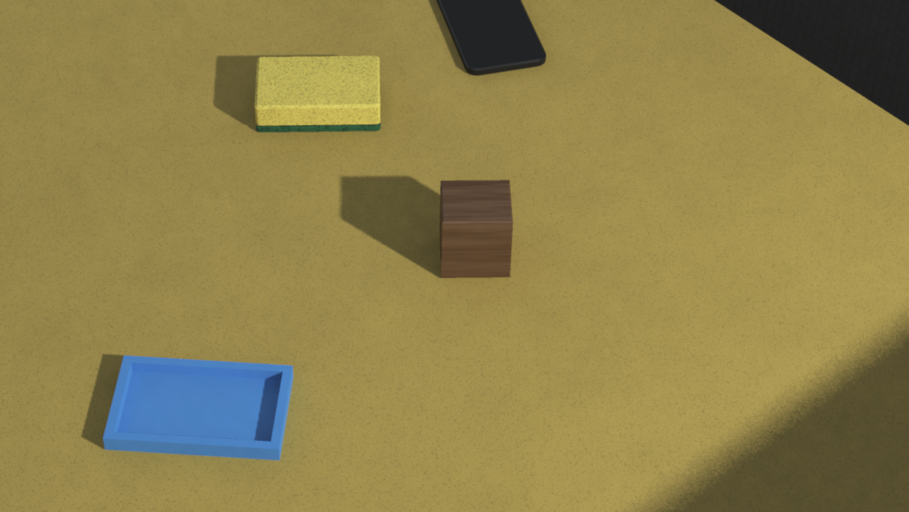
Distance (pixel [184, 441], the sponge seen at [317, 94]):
0.4 metres.
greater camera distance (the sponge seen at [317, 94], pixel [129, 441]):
The sponge seen at [317, 94].
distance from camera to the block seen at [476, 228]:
1.4 metres.
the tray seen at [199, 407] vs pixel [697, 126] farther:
Pixel [697, 126].
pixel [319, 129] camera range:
1.5 metres.
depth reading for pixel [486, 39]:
1.6 metres.
